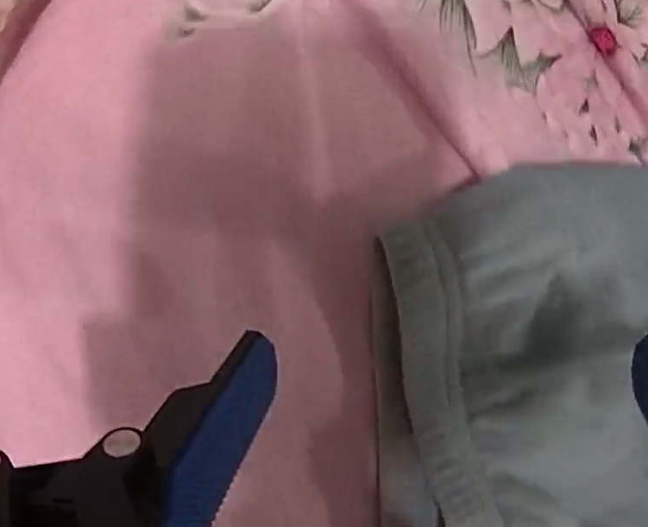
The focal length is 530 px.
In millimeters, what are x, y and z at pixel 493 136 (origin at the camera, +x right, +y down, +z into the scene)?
(57, -43, 170)

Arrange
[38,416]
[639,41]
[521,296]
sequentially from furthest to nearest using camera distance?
[639,41] > [521,296] > [38,416]

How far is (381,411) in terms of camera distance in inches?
6.08

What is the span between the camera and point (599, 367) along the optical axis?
166mm

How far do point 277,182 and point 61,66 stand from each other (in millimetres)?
83

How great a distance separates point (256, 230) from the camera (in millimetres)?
157

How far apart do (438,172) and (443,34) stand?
52 millimetres

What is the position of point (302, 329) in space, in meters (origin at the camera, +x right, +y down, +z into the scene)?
(-0.007, 0.019, 0.155)

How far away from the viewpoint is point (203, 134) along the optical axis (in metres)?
0.16

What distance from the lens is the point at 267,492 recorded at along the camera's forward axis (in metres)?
0.15

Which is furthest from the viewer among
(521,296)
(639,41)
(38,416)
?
(639,41)

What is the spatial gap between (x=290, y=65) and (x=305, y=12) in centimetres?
2.0

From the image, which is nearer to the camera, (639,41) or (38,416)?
(38,416)

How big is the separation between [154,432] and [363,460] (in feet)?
0.27

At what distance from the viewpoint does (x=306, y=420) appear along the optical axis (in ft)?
0.50

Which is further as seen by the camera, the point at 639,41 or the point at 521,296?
the point at 639,41

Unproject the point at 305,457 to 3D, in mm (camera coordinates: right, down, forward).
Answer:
(-7, 57, 151)

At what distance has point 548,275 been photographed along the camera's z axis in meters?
0.17

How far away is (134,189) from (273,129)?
0.05 meters

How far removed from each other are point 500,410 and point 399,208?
0.236 ft

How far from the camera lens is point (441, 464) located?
0.15 m

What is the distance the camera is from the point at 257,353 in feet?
0.37
